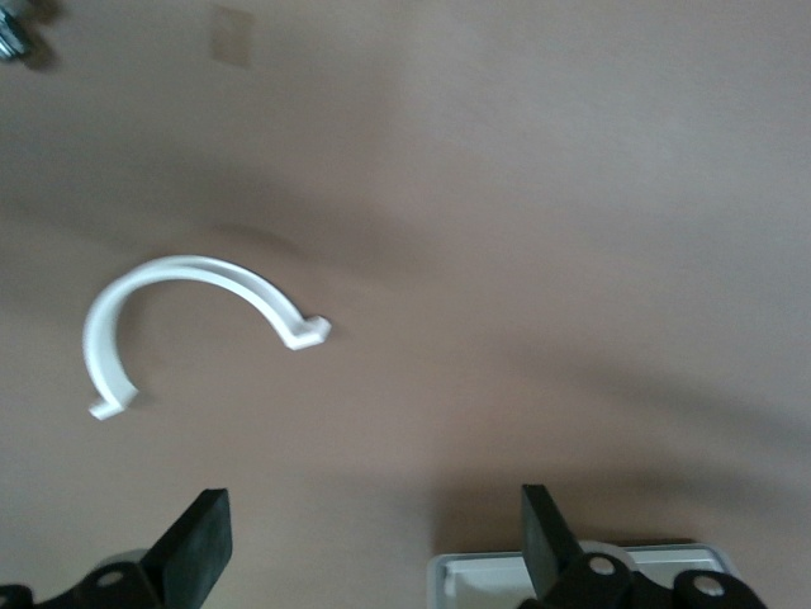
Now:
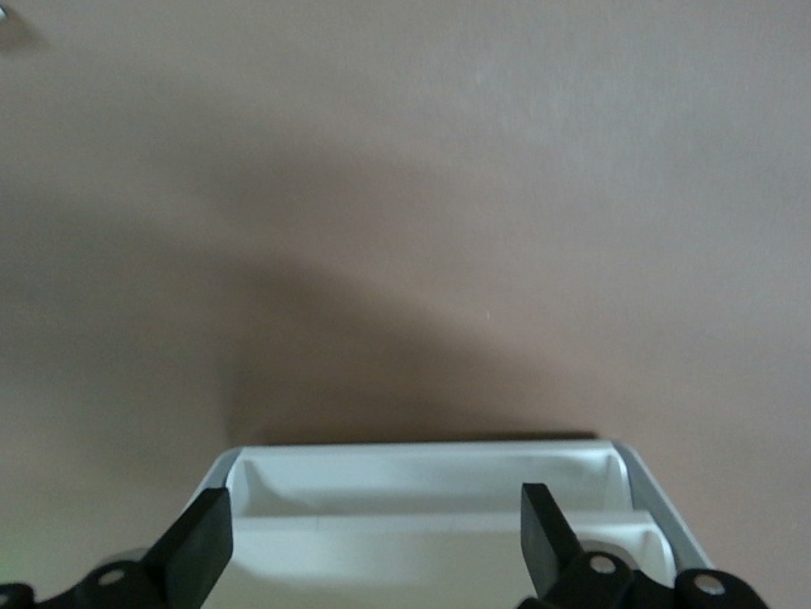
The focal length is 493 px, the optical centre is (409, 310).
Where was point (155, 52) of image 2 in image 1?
[422, 337]
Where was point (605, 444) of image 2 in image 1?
[701, 548]
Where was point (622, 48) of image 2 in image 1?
[743, 327]
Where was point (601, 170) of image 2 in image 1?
[719, 393]
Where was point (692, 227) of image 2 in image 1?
[779, 423]
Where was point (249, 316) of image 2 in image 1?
[462, 481]
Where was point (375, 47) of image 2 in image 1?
[575, 331]
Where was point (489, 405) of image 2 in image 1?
[623, 526]
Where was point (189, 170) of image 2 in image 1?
[434, 401]
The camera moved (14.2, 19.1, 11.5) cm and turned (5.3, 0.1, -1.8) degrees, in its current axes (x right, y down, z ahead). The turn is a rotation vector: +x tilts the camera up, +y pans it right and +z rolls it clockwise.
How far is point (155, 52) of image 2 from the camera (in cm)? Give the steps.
In image 1: (422, 337)
Lens distortion: small
Without the rotation = (422, 337) rotated by (-5.3, -0.1, 1.8) degrees = (420, 383)
Shift in y = 383 - 52 = 331 px
Pixels from centre = 383 - 310 = 73 px
Depth = (focal length * move down - pixels from centre * move ahead) / shift = (493 * 19.1 - 73 * 11.5) / 331 = (9416.3 - 839.5) / 331 = 8576.8 / 331 = 25.9 cm
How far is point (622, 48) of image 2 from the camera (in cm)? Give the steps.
In image 1: (743, 327)
Lens distortion: small
Without the rotation = (743, 327) rotated by (-5.3, -0.1, 1.8) degrees = (743, 383)
Shift in y = 383 - 48 = 335 px
Pixels from centre = 383 - 310 = 73 px
Depth = (focal length * move down - pixels from centre * move ahead) / shift = (493 * 19.1 - 73 * 11.5) / 335 = (9416.3 - 839.5) / 335 = 8576.8 / 335 = 25.6 cm
